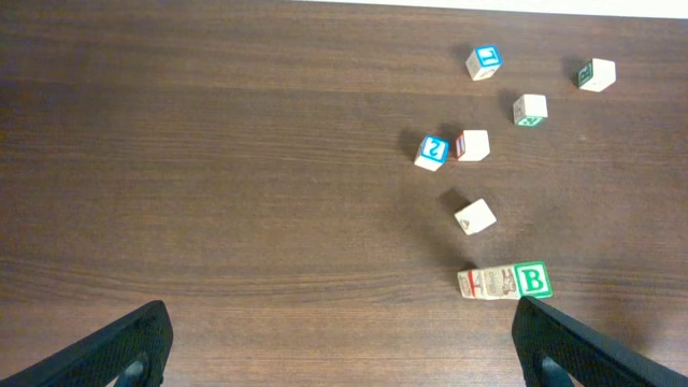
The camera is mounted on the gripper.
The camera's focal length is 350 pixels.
Input: How far is the spot at pixel (220, 204) from me, looking through this camera? (in cm)
Output: ~42.6 cm
Input: From the camera's point of view, is the spot at pixel (266, 53) or the spot at pixel (346, 315) farther away?
Output: The spot at pixel (266, 53)
Input: depth of the spot at pixel (96, 309)
(in cm)
Output: ~38.7 cm
Input: What's the depth of the spot at pixel (343, 218) in this frame? (in cm)
Output: ~43.1 cm
Input: Distance, the spot at pixel (406, 278) to the spot at pixel (343, 218)? (in cm)
Output: ~10.5 cm
